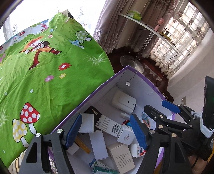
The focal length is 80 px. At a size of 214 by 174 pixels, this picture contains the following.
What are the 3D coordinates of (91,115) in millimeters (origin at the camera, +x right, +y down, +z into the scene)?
(-32, 51, 177)

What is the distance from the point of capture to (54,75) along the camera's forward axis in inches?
6.78

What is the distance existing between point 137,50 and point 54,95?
1.518 m

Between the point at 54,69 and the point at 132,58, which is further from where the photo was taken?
the point at 132,58

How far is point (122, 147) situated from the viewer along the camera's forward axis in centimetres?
18.3

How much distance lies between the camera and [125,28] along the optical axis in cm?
88.0

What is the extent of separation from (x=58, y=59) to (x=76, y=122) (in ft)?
0.649

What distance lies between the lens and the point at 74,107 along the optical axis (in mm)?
156

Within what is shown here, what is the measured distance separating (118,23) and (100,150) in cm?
105.9

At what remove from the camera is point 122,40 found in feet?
3.613

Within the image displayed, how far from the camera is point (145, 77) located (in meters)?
0.232

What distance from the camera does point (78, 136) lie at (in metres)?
0.198

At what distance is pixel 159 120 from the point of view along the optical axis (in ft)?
0.339

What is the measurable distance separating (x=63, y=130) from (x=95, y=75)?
15.1cm

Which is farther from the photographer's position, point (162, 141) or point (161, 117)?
point (161, 117)

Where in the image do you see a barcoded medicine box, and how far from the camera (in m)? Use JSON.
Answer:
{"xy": [109, 125], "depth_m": 0.216}

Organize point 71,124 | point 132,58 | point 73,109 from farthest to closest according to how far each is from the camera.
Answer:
point 132,58 → point 73,109 → point 71,124

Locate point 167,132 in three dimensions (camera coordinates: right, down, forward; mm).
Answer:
(75, 49, 70)

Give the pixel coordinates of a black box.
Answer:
(95, 113)

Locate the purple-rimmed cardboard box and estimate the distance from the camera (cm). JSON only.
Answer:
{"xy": [93, 91], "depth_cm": 18.0}
